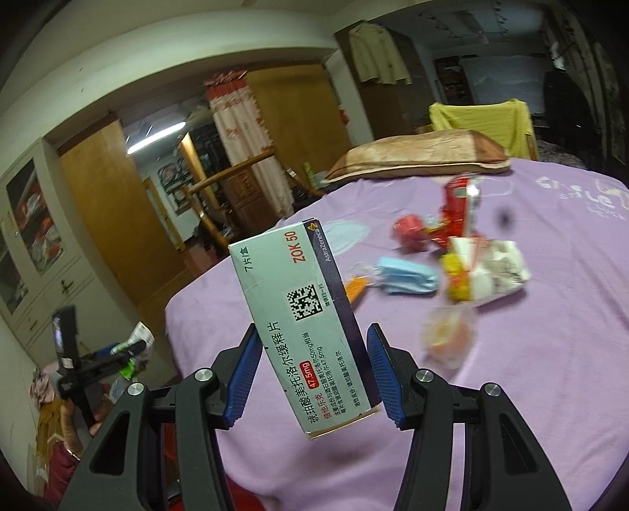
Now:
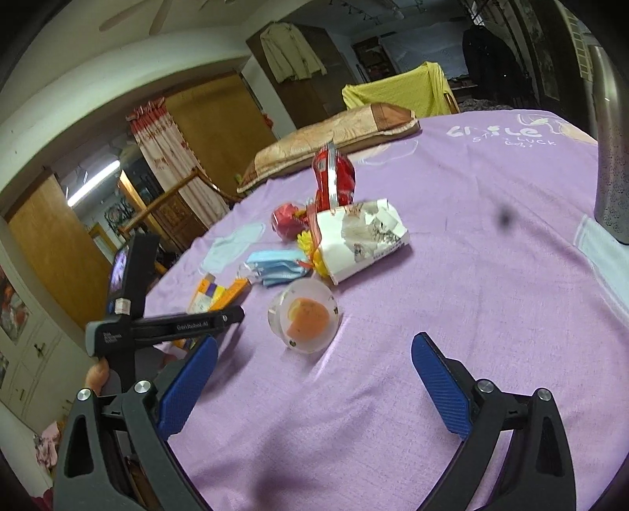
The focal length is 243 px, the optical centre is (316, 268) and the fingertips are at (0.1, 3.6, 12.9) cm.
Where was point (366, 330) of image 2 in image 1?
[495, 355]
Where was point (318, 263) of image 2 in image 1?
[464, 286]
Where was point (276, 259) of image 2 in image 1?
[410, 271]
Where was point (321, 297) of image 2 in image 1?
[468, 320]
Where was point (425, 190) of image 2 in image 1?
[528, 237]
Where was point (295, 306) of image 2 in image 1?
[454, 324]
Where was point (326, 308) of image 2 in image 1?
[470, 331]
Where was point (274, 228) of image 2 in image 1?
[392, 236]
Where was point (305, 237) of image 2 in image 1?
[451, 259]
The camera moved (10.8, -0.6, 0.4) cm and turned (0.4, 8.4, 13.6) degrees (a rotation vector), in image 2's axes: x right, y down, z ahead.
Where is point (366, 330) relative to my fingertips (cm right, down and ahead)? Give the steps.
Match in image 1: (495, 355)
Lens distortion: too large to triangulate
Depth by eye: about 17.9 cm
Right of the camera: about 3.8 cm
Down from the camera: about 4.8 cm
From the fingertips = (right, down, depth) - fingertips = (3.8, 4.8, 17.9) - (0.1, 3.6, 12.9) = (3.7, 1.2, 5.0) cm
Would the fingertips close on that exact spot? no
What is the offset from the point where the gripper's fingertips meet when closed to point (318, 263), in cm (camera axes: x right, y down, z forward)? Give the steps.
Match in image 1: (464, 286)
Lens distortion: too large to triangulate
Depth by eye: about 21.7 cm
Right of the camera = (x - centre x) * depth / focal length = (318 - 316) * 21.7 / 243 = 0.2 cm
Down from the camera = (y - centre y) * depth / focal length = (263 - 268) * 21.7 / 243 = -0.4 cm
From the fingertips = (right, down, depth) - fingertips = (0.2, -0.4, 21.7) - (0.1, 3.6, 12.9) = (0.1, -4.0, 8.8) cm
Would the fingertips close on that exact spot? no
